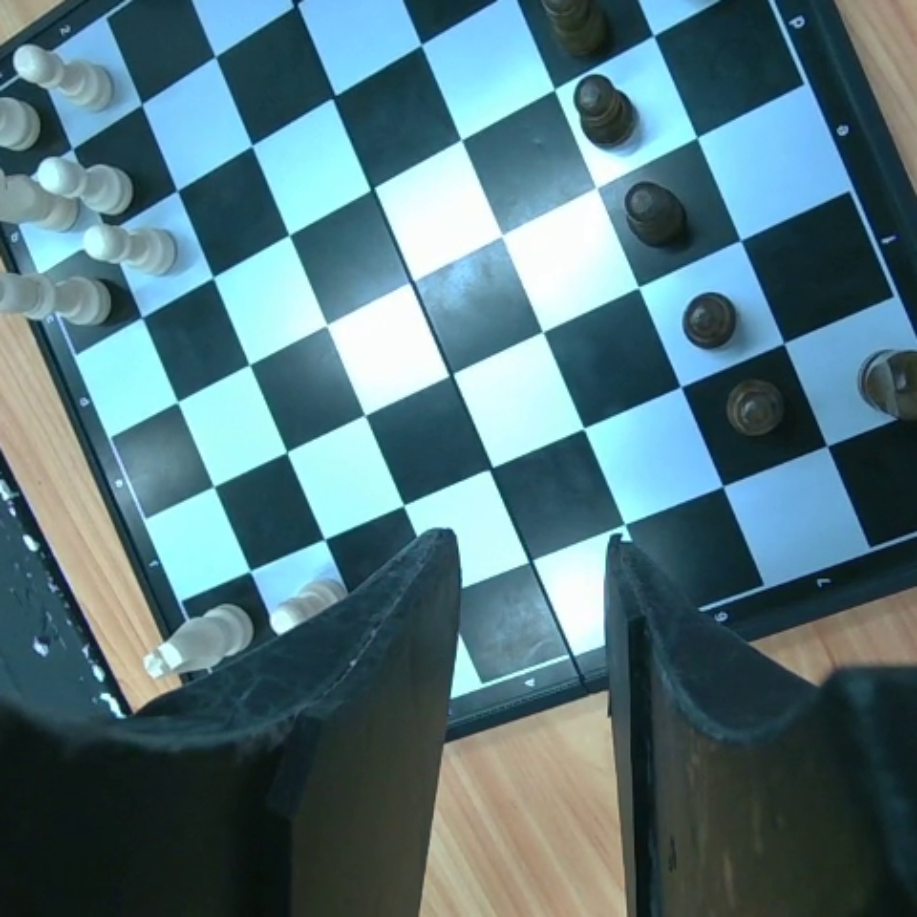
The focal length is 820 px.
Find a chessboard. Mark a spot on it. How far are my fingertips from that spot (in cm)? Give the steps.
Where the fingertips would meet: at (528, 553), depth ≈ 14.9 cm
Chessboard: at (409, 362), depth ≈ 25.9 cm
Forward = object depth - fingertip depth = 25.9 - 14.9 = 11.0 cm
Right of the fingertips ≈ -4.2 cm
Down from the fingertips ≈ -4.7 cm
Distance = √(forward² + right² + down²) = √(11.0² + (-4.2)² + (-4.7)²) = 12.7 cm
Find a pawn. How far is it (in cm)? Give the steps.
Position in the image: (138, 249)
Opposite edges: (84, 246), (177, 254)
Size in the image = √((177 - 84)² + (254 - 246)²) = 93 px
Actual size ≈ 2.8 cm
Depth = focal length · actual size / size in the image = 820 · 2.8 / 93 = 24.7 cm
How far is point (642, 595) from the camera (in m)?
0.11
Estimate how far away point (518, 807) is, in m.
0.29
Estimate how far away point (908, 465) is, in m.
0.23
